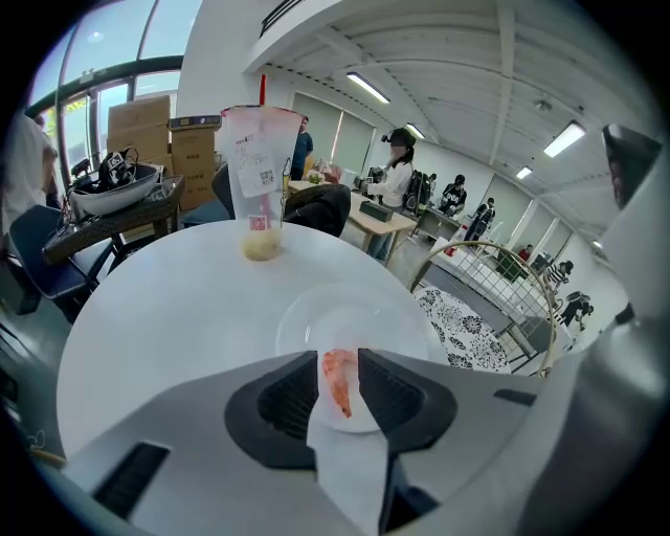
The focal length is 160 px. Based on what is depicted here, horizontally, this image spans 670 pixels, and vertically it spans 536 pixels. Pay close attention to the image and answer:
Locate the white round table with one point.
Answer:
(157,313)

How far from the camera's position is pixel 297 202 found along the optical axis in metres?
0.811

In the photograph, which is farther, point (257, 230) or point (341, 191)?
point (341, 191)

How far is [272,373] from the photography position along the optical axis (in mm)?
73

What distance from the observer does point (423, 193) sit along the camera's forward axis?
4.551 feet

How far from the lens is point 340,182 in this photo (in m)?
1.424

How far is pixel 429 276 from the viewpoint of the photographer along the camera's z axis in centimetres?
87.1

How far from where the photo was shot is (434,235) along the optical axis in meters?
2.932

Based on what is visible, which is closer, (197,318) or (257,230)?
(197,318)

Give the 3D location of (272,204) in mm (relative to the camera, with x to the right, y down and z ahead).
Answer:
(-73, -75, 164)

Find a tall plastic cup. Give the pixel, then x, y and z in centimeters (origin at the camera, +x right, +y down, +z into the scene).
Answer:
(258, 177), at (-7.9, -9.3, 13.4)

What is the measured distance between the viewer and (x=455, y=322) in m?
0.460

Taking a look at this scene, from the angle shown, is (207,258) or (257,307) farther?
(207,258)

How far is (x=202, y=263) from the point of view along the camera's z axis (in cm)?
18.0

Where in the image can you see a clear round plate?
(313, 320)

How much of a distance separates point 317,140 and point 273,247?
483.2 cm

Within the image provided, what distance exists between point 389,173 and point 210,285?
1677mm

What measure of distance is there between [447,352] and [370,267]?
14.75 inches

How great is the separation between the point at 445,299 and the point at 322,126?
492.7 centimetres

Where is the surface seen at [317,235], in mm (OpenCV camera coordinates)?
(-38, -69, 299)

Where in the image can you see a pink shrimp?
[338,385]
